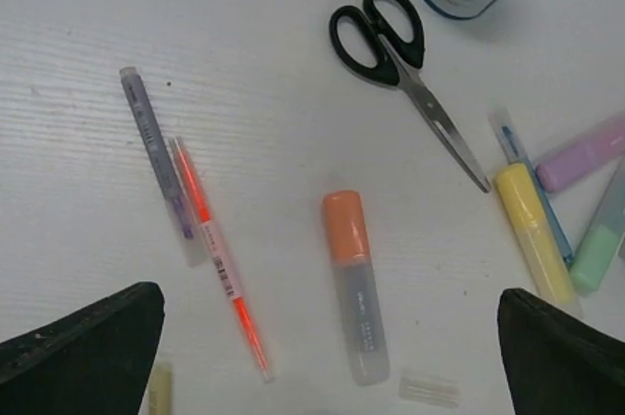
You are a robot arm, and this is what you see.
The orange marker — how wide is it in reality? 25 mm
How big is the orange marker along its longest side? 122 mm
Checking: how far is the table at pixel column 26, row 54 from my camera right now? 316 mm
